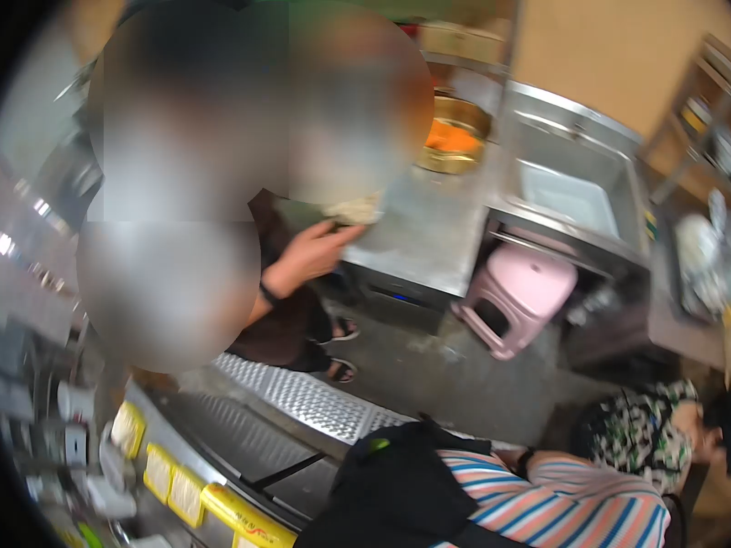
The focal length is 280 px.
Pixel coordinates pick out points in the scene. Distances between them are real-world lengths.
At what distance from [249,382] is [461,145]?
4.886 ft

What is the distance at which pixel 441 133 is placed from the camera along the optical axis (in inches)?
27.76

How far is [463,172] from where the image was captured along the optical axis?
755 millimetres

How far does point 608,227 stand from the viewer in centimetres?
67.7

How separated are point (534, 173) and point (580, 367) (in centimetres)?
89.6

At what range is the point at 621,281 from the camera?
64.9 cm

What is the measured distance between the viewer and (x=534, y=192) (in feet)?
2.621

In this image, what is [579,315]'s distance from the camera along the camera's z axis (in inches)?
37.59

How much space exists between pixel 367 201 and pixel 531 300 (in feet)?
2.135

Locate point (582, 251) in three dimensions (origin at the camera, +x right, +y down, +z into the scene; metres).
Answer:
(0.688, -0.072, 0.699)

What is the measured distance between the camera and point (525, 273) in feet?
2.756

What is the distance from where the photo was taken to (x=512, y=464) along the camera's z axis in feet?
1.328

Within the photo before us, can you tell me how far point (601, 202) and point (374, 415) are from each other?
4.332 ft

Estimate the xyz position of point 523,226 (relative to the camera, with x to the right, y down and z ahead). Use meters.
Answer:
(0.464, -0.143, 0.727)

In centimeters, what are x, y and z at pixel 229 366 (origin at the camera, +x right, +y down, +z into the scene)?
(-79.9, 52.9, 143.2)

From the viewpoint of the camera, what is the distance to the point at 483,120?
729mm

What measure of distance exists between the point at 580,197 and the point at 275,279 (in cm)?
97.4
